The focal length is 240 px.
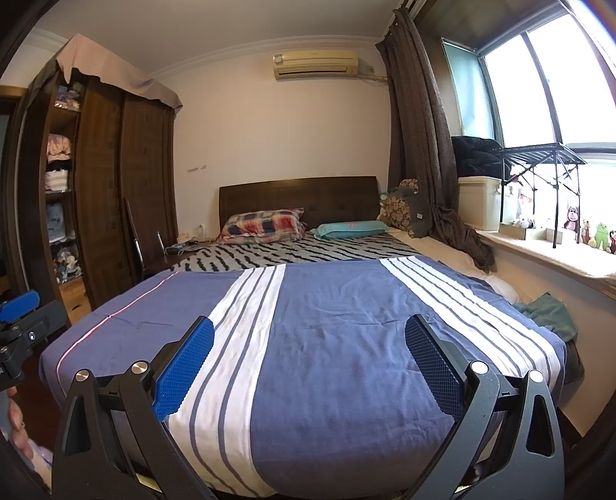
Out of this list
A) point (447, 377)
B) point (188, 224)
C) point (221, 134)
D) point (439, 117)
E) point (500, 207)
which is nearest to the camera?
point (447, 377)

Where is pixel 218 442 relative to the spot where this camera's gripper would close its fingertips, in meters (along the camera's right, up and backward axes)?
(-0.137, -0.250, -0.126)

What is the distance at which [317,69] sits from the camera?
172.7 centimetres

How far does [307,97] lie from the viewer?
1.892m

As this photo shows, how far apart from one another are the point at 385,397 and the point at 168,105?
108.74 inches

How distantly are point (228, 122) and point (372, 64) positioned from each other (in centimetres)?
156.1

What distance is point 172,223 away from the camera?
6.969ft

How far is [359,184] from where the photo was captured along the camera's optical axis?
2.036 meters

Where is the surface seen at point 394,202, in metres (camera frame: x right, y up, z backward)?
(0.697, 0.410, -1.786)

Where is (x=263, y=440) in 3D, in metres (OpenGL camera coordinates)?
(-0.063, -0.271, -0.260)

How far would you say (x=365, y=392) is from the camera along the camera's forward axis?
323 mm

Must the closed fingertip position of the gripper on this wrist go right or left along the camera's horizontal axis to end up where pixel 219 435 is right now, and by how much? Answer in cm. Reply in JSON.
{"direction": "left", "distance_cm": 13.5}

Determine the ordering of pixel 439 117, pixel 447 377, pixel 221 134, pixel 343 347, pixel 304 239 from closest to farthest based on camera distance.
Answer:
pixel 447 377, pixel 343 347, pixel 439 117, pixel 304 239, pixel 221 134

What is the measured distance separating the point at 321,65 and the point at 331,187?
1200 millimetres

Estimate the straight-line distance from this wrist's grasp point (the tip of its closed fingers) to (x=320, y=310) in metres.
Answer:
0.527

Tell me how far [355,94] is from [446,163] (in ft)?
3.995

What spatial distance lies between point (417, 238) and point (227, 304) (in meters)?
1.283

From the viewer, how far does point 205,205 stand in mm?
2140

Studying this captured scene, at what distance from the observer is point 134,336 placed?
49.5 cm

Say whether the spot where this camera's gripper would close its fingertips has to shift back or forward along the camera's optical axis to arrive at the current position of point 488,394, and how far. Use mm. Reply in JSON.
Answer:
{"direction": "back", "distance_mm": 82}

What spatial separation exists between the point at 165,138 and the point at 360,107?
76.48 inches

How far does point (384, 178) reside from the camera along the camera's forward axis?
2.054 m

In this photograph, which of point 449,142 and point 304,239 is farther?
point 304,239

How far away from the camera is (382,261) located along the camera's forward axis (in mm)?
1084

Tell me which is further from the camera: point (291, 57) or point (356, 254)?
point (291, 57)

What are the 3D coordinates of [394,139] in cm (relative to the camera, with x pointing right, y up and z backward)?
(79.4, 104.4, -189.8)
